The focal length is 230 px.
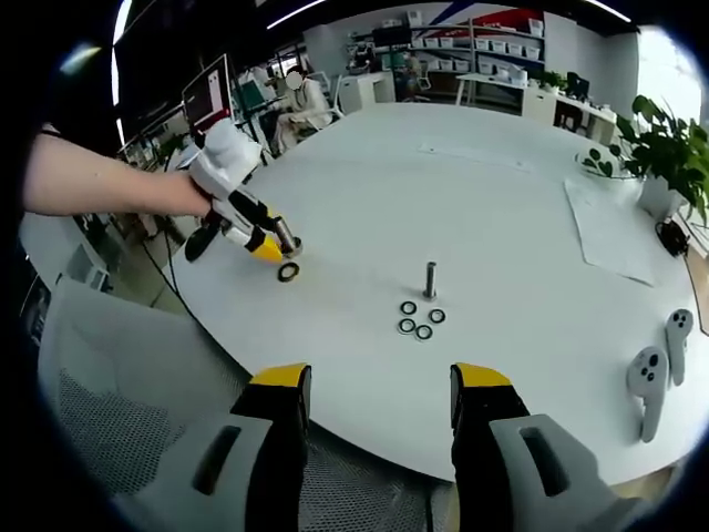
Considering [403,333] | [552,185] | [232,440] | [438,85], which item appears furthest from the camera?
[438,85]

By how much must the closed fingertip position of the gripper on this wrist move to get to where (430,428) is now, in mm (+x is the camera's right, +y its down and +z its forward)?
(44, 101, 49)

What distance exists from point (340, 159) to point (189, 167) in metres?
0.432

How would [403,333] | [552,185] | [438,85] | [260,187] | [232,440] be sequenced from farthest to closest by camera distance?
1. [438,85]
2. [260,187]
3. [552,185]
4. [403,333]
5. [232,440]

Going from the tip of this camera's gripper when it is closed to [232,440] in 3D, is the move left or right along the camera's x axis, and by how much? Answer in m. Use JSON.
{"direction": "left", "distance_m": 0.054}

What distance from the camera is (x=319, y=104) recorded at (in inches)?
80.42

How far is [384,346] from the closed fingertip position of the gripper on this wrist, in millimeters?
119

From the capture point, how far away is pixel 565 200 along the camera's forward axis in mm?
346

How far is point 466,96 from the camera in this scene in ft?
12.627

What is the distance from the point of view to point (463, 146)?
52.6 centimetres

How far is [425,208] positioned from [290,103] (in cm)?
251.3

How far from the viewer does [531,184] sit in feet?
1.276

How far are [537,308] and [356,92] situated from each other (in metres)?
3.940

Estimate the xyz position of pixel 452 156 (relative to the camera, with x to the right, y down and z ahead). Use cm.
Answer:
(19.2, -25.5, 49.5)

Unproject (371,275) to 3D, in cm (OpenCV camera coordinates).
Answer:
(0.0, 1.5, 30.8)

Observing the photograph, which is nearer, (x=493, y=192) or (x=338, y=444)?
(x=338, y=444)

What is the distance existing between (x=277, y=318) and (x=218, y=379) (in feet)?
0.419

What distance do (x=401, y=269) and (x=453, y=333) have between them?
10.8 cm

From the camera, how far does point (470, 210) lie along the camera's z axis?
1.184 ft

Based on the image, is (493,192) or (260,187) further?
(260,187)

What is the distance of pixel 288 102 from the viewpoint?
2011 millimetres

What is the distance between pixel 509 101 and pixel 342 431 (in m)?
5.687

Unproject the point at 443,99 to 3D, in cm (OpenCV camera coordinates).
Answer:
(151.1, -346.8, 387.6)

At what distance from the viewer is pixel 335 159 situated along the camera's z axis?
1.892ft

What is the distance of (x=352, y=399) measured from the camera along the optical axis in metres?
0.208

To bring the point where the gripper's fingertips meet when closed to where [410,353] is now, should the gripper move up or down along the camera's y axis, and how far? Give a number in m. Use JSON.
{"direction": "down", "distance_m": 0.039}

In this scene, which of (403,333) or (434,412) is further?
(403,333)
